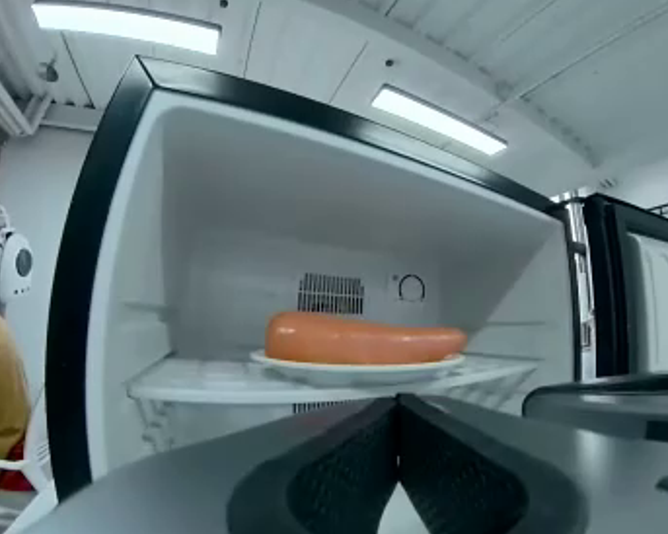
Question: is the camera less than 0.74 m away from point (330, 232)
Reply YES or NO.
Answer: YES

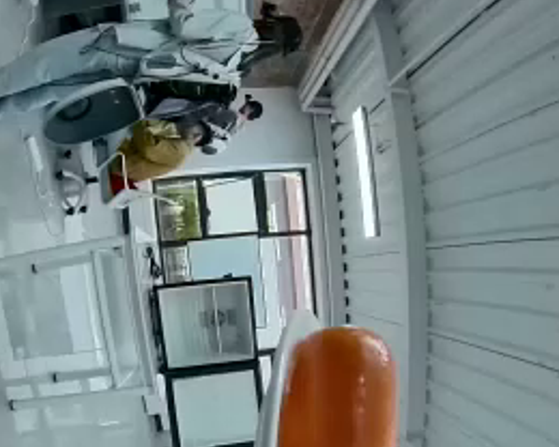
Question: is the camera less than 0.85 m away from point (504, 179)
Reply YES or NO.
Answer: NO

